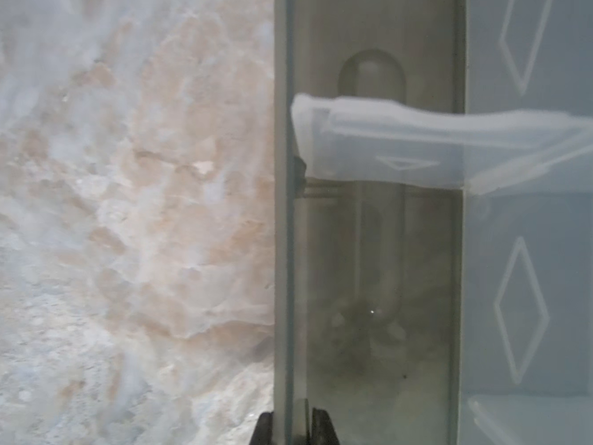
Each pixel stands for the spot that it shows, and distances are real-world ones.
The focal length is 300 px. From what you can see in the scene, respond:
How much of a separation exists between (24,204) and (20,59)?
59 millimetres

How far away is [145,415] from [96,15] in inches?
6.37

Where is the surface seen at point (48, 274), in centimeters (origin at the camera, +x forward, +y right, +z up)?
(12.9, -10.9, -2.2)

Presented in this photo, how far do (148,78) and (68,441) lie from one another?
15.2 cm

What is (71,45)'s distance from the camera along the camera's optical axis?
137mm

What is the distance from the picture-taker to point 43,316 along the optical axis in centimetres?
12.8

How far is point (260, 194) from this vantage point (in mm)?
126

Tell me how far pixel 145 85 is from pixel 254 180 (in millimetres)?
61

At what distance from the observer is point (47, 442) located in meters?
0.123

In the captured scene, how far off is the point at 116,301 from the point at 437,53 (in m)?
0.161

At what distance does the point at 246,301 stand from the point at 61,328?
83mm

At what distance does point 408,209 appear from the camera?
0.122 m

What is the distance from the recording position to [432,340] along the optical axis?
0.400 ft

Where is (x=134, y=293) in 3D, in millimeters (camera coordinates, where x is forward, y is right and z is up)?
(126, -70, -29)

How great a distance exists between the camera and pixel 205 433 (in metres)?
0.118

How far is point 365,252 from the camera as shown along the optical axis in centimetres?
12.4

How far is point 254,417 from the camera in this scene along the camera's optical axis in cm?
11.7

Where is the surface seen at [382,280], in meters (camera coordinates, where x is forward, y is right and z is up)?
(0.123, 0.036, -0.024)
